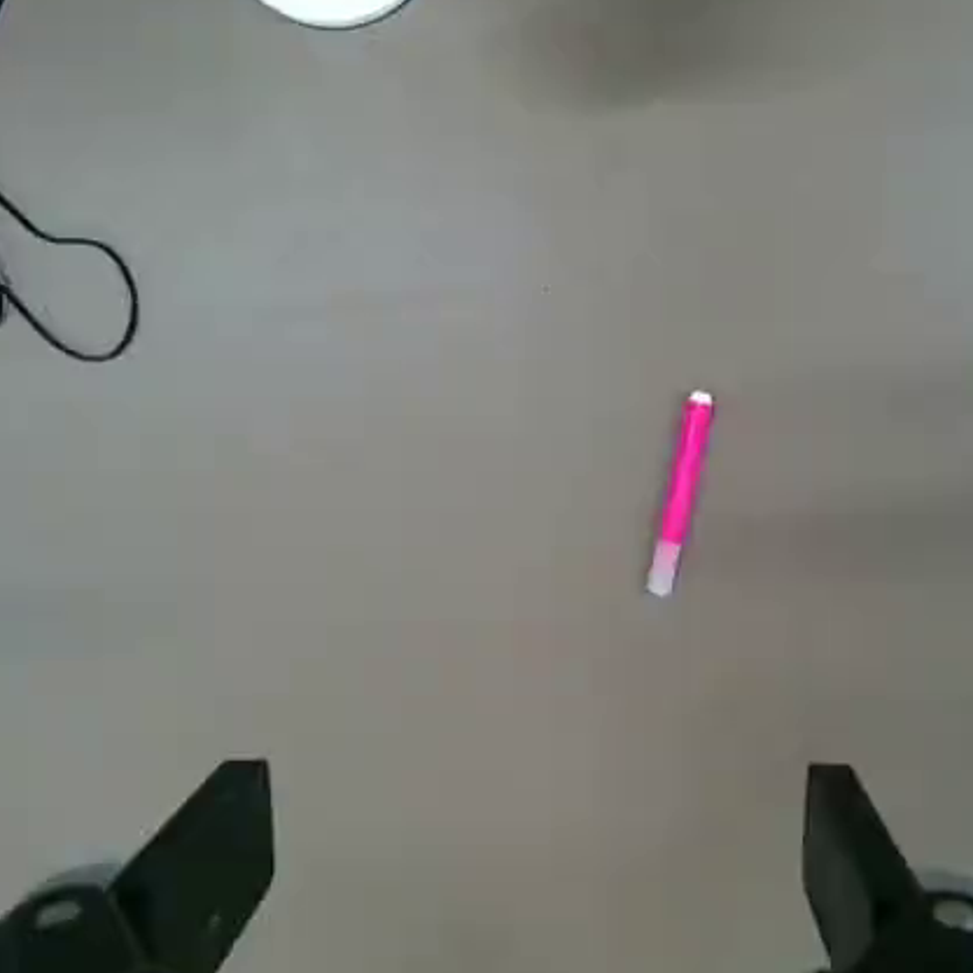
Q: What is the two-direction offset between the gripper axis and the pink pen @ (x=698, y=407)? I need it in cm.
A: Right: 6.7 cm and up: 4.6 cm.
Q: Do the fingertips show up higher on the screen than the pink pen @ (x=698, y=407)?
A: No.
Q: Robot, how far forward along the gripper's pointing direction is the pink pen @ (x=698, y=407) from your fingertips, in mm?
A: 415 mm.
